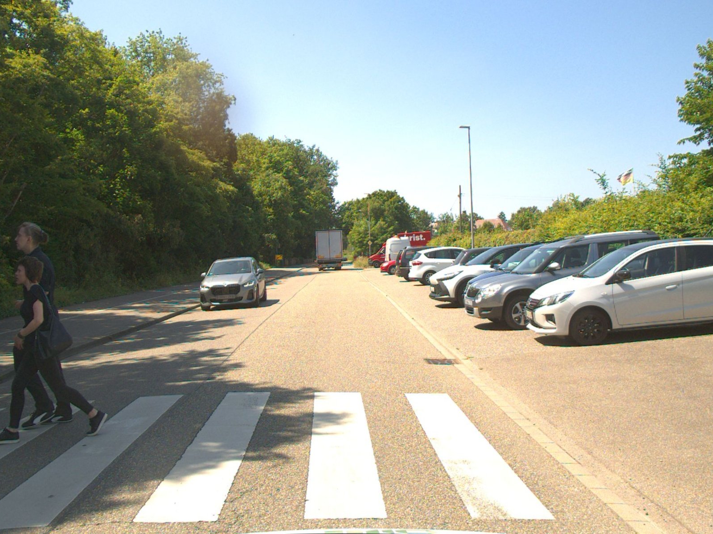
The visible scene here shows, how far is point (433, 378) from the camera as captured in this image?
9327 mm

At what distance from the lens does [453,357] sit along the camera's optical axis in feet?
37.2

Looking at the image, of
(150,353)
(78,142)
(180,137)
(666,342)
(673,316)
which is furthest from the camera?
(180,137)

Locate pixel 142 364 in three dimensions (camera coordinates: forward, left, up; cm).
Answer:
(1111, 332, -144)

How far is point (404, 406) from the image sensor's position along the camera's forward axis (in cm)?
744

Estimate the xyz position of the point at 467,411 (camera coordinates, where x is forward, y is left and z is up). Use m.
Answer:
(7.26, -1.11, -1.39)

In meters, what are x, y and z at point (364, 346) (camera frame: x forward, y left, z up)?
(12.41, -0.13, -1.31)

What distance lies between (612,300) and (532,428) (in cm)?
540

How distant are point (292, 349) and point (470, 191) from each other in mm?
32167

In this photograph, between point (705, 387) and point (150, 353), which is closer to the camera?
point (705, 387)

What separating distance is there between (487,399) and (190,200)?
4127 cm

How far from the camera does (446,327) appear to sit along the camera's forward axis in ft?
50.3

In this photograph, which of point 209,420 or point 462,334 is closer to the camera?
point 209,420

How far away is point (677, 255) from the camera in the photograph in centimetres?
1162

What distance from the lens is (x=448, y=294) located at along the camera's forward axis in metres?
19.9

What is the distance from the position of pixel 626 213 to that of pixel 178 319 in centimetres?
1349

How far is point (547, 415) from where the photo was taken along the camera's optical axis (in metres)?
7.05

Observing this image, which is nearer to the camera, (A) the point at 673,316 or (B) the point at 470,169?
(A) the point at 673,316

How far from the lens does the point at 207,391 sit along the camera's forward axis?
8270 millimetres

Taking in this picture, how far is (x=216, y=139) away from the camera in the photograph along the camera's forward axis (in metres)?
62.9

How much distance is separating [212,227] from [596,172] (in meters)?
39.6

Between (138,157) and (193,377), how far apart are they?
2846 cm

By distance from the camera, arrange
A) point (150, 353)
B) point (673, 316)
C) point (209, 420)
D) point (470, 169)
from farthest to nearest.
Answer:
point (470, 169)
point (150, 353)
point (673, 316)
point (209, 420)
